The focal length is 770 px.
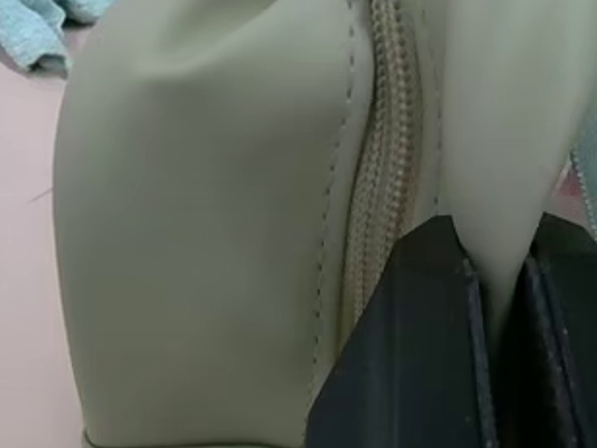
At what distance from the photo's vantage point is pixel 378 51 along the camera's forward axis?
4.01 inches

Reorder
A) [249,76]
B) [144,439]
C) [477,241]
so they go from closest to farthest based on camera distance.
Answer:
[477,241]
[249,76]
[144,439]

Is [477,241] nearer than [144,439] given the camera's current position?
Yes

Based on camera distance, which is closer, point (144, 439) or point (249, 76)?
point (249, 76)

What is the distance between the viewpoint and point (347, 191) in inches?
4.24

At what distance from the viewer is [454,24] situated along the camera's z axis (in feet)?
0.301

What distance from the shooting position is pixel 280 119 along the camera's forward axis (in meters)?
0.108

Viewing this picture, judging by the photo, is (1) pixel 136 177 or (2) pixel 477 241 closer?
(2) pixel 477 241

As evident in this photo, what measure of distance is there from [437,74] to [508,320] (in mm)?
35

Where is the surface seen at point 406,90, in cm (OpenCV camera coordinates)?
(1.4, -1.8, 10.0)

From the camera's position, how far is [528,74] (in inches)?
3.24

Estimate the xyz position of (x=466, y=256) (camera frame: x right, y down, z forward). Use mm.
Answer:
(18, 4, 81)

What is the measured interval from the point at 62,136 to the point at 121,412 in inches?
1.88

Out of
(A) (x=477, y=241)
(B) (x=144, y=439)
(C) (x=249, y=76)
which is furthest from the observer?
(B) (x=144, y=439)

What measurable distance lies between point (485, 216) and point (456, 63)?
0.020 meters

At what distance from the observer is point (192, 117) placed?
0.367ft

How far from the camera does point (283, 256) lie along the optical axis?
0.115 meters

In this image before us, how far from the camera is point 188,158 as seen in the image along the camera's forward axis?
11.5cm

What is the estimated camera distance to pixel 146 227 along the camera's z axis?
121 mm

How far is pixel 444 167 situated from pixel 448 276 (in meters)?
0.021

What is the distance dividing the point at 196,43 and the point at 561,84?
5.8cm

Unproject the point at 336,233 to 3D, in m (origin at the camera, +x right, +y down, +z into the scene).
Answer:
(0.006, 0.001, 0.110)
